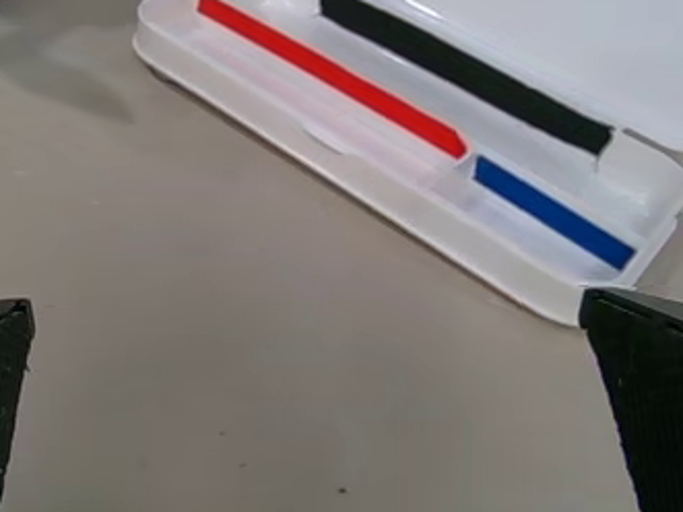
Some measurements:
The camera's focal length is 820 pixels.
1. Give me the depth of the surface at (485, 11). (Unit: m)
Approximately 0.334m
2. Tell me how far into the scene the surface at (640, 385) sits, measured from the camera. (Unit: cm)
Approximately 9.2cm
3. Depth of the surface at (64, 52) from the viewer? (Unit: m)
Approximately 0.319m
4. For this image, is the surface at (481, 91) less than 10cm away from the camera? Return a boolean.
False
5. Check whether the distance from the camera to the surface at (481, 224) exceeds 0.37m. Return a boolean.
False
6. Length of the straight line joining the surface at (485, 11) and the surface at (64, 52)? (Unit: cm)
Approximately 17.0cm
